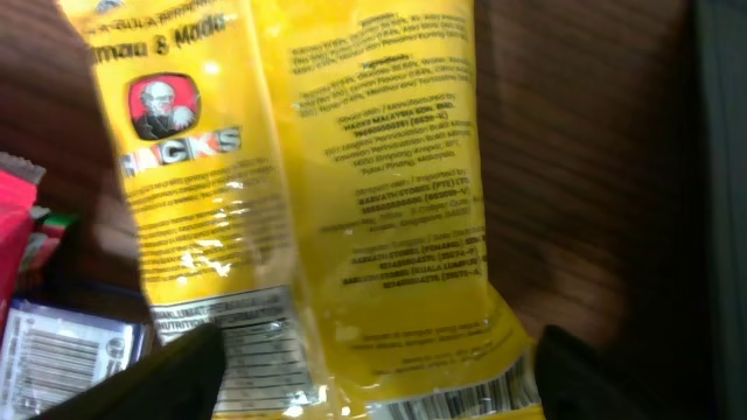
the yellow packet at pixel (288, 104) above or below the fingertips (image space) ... above
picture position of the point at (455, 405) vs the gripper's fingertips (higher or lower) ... lower
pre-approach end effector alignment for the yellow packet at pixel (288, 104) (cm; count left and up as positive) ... [+1.9, +5.6]
